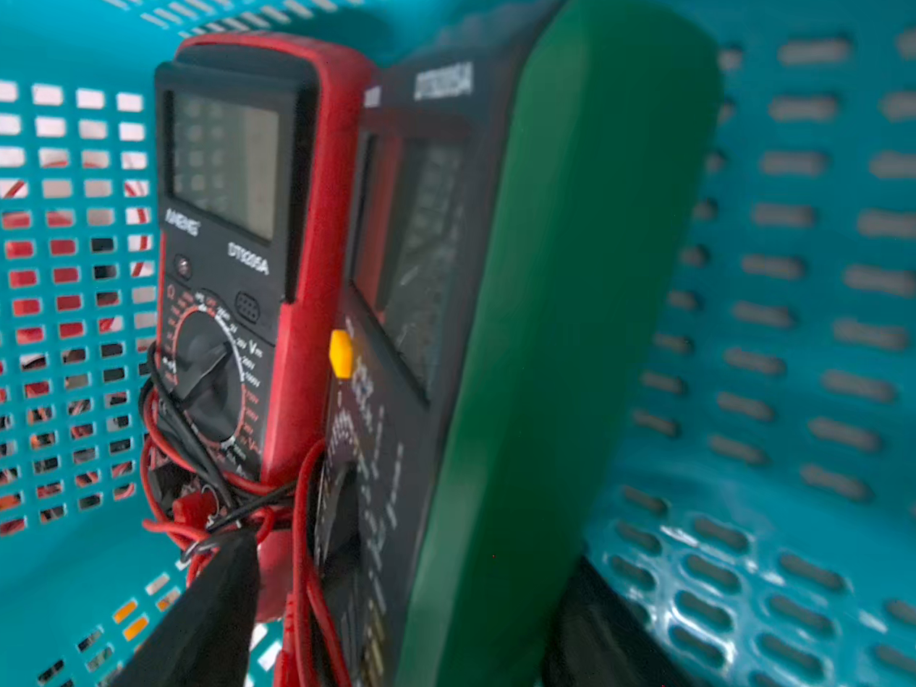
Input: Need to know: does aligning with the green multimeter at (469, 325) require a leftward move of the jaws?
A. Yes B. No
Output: B
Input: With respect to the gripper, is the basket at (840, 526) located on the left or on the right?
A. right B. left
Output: A
